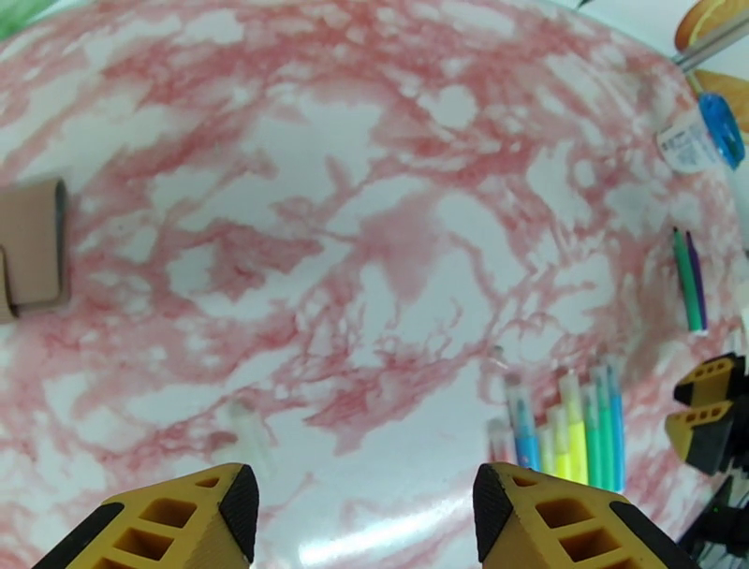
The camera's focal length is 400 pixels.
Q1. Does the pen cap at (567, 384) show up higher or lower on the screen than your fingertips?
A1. In the picture, the pen cap at (567, 384) appears higher than the fingertips.

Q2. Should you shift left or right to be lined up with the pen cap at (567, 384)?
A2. Going by the photo, right.

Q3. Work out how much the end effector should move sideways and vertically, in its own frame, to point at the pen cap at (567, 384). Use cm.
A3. It's 14.6 cm to the right and 9.5 cm down.

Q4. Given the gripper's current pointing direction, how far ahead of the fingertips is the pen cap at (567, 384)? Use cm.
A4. Around 13.8 cm to go.

